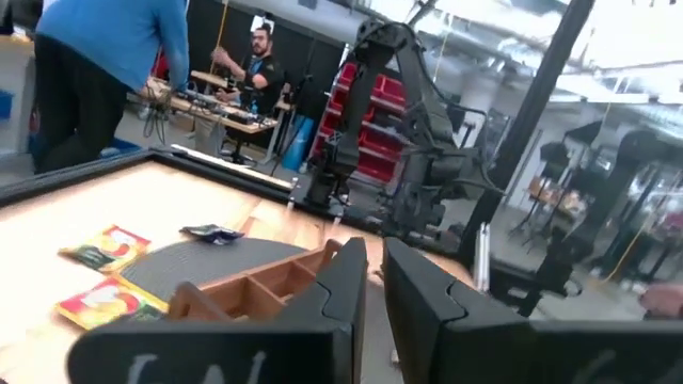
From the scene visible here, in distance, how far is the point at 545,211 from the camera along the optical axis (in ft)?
13.686

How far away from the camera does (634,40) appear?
124.88 inches

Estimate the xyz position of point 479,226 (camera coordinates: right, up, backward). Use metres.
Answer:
(0.304, -0.071, -0.774)

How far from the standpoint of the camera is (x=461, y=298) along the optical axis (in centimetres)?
6.7

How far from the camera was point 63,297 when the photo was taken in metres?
0.315

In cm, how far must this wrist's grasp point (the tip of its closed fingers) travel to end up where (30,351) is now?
30.4

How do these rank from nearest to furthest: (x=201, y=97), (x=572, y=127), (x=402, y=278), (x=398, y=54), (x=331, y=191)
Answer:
(x=402, y=278)
(x=398, y=54)
(x=331, y=191)
(x=201, y=97)
(x=572, y=127)

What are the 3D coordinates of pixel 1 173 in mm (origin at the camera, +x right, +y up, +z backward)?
(-2025, 129, -2024)

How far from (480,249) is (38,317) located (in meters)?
0.720

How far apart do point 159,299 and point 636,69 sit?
4.457 meters

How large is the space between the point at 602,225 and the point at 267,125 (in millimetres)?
1816

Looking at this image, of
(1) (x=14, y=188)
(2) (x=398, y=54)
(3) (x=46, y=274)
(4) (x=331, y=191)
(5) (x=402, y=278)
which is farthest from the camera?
(4) (x=331, y=191)

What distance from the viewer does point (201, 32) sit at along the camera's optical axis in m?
4.434

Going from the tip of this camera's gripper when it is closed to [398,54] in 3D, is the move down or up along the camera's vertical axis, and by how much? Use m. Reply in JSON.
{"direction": "up", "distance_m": 0.280}

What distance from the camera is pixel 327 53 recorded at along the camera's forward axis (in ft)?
14.252

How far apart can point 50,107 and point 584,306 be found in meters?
4.279

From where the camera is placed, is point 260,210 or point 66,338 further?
point 260,210

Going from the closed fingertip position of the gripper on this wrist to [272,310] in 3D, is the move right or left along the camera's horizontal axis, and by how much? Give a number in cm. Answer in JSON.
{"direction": "left", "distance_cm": 8.1}

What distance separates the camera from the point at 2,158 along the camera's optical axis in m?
2.191

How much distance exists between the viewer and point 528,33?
4151 millimetres

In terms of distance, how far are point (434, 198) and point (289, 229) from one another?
0.885 feet

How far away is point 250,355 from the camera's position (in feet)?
0.112

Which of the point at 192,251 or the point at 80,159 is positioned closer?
the point at 192,251

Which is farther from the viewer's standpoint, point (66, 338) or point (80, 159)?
point (80, 159)

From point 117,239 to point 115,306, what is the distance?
0.127 metres

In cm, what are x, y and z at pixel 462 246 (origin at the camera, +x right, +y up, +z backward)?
(27.2, -11.9, -79.4)

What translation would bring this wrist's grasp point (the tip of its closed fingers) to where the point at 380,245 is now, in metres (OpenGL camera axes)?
(0.066, -0.088, -0.621)
